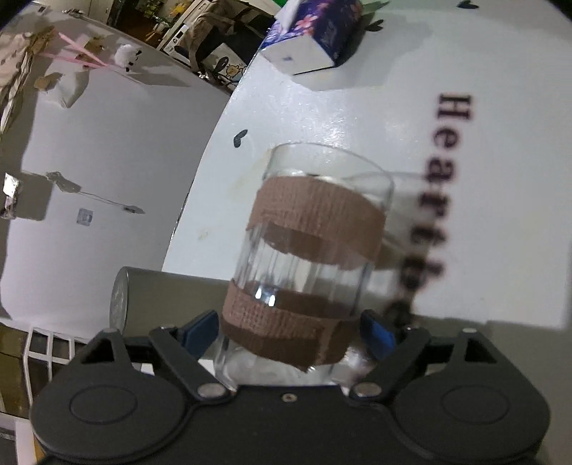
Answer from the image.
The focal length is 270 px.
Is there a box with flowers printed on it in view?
Yes, there is a box with a floral print near the top.

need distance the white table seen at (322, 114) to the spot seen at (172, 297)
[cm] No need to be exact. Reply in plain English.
A straight line from the white table seen at (322, 114) to the spot seen at (172, 297) would be 21 centimeters long.

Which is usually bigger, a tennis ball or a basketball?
A basketball

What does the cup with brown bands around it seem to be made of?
It seems to be made of clear glass or clear plastic.

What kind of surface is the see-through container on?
It is on a smooth white surface with dark lettering and small dark marks.

